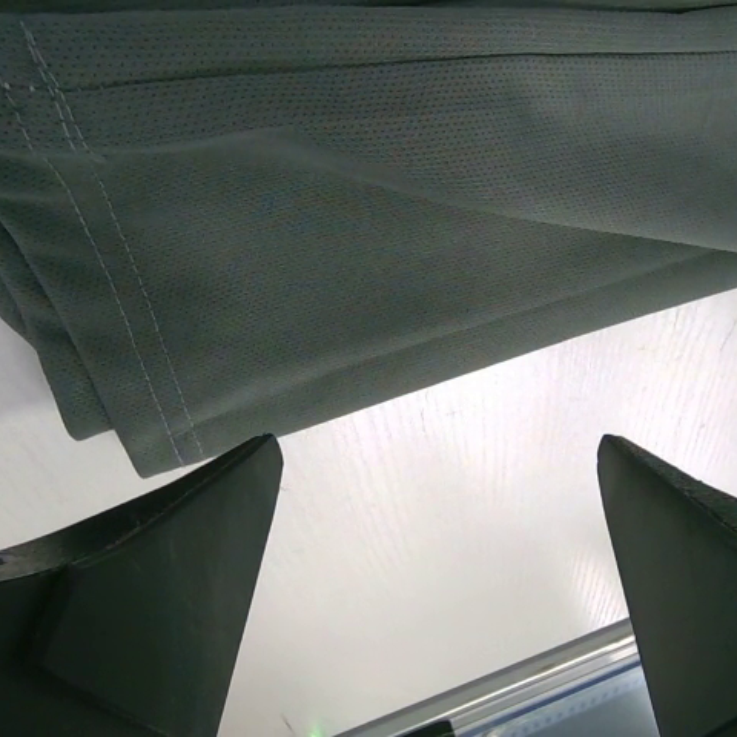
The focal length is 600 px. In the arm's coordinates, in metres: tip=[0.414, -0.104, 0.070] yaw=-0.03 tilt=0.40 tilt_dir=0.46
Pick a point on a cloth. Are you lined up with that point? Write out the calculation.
Cloth: at (277, 218)
Where the gripper would land: (379, 331)
Error right in the image ≈ -0.023 m
Error up in the image ≈ 0.042 m
Image right, in the arm's axes = (cos(yaw), sin(yaw)) = (cos(-0.03), sin(-0.03)) = (1.000, -0.030)
Image up, in the arm's axes = (-sin(yaw), cos(yaw)) = (0.030, 1.000)
Move = error right × image right + error up × image up = -0.023 × (1.000, -0.030) + 0.042 × (0.030, 1.000) = (-0.022, 0.043) m
Target = tip + move = (0.414, -0.104) + (-0.022, 0.043) = (0.392, -0.061) m
Length of the move = √((-0.022)² + 0.043²) = 0.048 m
Lined up (within 0.02 m)? 0.048 ≥ 0.02, so no
